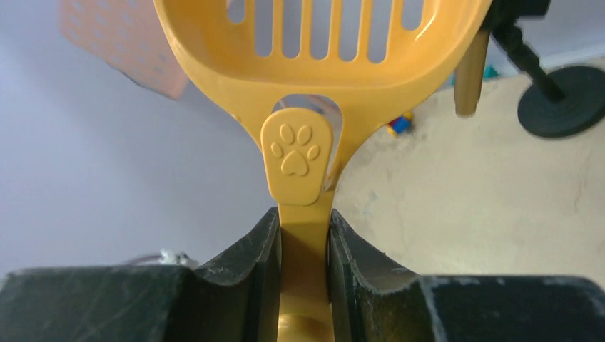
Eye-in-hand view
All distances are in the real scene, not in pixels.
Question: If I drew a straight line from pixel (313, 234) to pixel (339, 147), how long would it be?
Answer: roughly 1.3 inches

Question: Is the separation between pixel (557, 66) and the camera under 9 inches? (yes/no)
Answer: no

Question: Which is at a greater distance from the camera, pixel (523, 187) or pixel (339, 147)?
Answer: pixel (523, 187)

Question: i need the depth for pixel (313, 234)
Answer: roughly 4.5 inches

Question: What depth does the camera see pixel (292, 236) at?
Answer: roughly 4.5 inches

